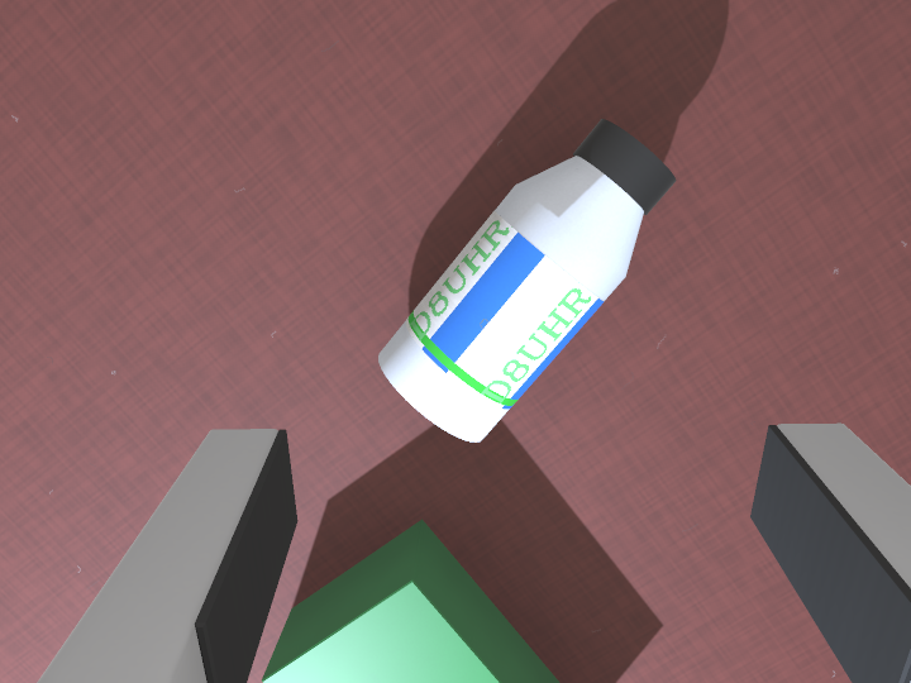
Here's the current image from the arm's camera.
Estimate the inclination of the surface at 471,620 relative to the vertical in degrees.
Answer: About 0°
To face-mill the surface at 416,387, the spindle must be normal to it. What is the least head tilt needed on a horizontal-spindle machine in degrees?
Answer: About 68°
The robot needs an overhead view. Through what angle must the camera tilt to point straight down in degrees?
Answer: About 14°
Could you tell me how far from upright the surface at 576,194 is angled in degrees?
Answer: About 53°
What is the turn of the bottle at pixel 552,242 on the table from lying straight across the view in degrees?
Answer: About 51°
